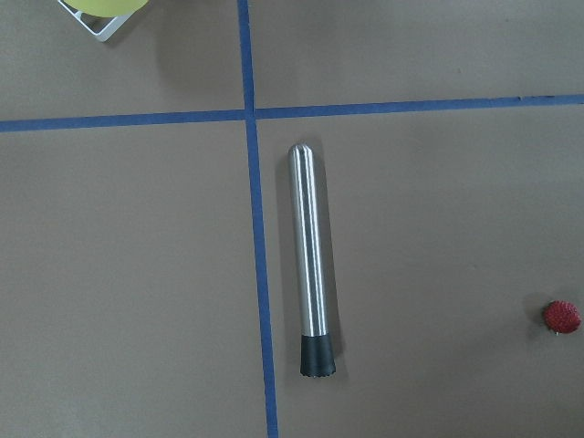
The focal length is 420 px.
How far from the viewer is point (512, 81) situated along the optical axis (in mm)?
418

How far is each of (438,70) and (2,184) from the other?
417mm

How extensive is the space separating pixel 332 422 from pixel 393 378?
71mm

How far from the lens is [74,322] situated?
37.9cm

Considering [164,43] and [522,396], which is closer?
[164,43]

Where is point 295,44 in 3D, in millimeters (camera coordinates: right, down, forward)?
(3, -167, 400)

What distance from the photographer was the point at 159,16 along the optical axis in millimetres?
388

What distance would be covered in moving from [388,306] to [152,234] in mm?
230

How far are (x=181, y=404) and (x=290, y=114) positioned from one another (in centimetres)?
28.6

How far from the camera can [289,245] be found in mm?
397

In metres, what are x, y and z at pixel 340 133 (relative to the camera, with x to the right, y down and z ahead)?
(0.046, -0.083, 0.403)

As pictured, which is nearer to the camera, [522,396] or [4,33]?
[4,33]

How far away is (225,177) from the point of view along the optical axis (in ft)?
1.289

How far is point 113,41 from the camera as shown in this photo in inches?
15.14

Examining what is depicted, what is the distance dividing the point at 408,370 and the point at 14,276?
37.1 cm

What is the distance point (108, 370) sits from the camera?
38.1 cm

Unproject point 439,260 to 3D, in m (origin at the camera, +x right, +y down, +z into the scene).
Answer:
(0.142, 0.038, 0.410)

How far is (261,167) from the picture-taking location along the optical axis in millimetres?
396

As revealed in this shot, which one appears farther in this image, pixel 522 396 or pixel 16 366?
pixel 522 396

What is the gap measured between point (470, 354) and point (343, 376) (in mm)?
126

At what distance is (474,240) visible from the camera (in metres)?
0.413
